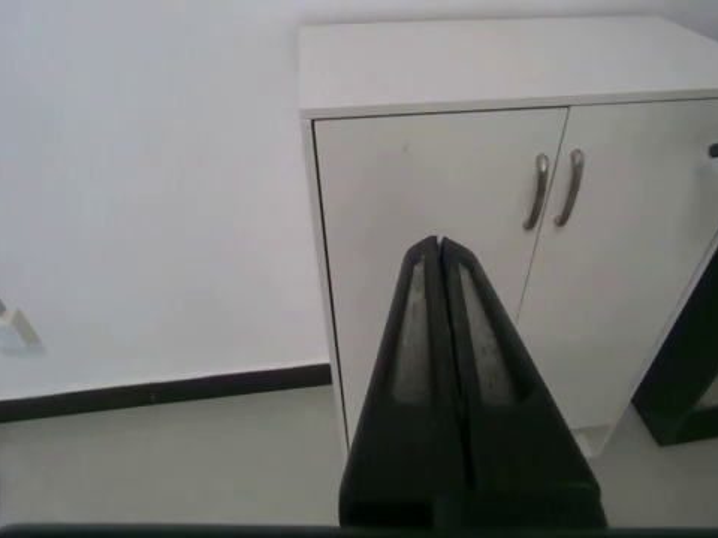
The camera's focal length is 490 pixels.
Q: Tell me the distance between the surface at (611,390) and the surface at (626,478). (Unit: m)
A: Approx. 0.257 m
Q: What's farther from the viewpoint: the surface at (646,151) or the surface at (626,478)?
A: The surface at (626,478)
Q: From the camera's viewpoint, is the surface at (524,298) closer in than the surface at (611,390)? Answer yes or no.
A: Yes
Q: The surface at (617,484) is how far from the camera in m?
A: Approx. 0.820 m
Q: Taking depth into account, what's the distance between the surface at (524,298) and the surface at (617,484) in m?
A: Approx. 0.524 m
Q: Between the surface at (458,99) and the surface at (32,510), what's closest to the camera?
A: The surface at (458,99)
